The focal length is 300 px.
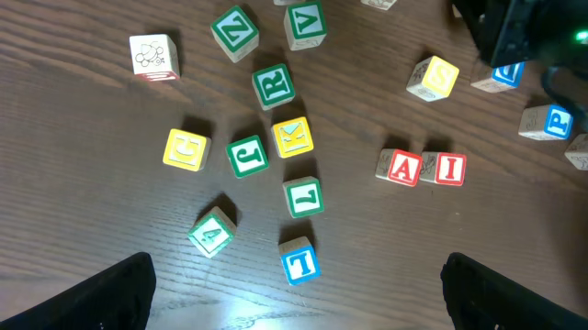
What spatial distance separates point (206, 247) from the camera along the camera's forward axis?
25.5cm

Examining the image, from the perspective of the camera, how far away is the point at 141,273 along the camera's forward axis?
3.53 inches

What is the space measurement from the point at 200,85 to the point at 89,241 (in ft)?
0.573

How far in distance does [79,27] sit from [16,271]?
0.222 metres

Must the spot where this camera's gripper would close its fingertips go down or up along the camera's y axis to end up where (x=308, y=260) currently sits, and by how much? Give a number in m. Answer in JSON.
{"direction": "down", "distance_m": 0.052}

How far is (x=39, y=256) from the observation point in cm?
26.3

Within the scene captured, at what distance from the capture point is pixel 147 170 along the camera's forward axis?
272 mm

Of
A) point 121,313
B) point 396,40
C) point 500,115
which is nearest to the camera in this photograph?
point 121,313

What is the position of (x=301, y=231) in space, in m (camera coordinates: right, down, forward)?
(0.005, 0.065, 0.296)

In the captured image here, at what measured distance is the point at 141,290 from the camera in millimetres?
90

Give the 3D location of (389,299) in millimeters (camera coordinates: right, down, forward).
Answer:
(98, 141, 313)

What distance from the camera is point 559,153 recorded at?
33.2cm

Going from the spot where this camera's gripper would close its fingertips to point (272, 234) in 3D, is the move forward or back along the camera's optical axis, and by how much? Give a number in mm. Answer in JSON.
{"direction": "forward", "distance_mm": 196}

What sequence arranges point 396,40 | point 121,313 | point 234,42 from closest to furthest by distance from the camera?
point 121,313
point 234,42
point 396,40

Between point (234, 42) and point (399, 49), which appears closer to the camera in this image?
point (234, 42)

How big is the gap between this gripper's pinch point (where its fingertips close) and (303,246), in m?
0.180

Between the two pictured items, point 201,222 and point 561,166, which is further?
point 561,166

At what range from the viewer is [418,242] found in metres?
0.314

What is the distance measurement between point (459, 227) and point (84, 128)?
38.2 centimetres

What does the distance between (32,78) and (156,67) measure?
0.380ft

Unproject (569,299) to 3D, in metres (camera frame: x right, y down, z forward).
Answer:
(0.316, 0.156, 0.344)

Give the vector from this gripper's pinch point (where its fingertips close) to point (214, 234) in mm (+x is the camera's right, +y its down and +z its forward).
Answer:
(-69, 25, 160)

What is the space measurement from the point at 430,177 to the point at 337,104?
0.113 metres

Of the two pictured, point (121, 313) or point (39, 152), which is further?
point (39, 152)

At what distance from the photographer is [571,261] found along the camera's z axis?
1.120 ft

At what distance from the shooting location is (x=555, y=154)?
1.086 feet

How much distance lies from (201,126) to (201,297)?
16.4 centimetres
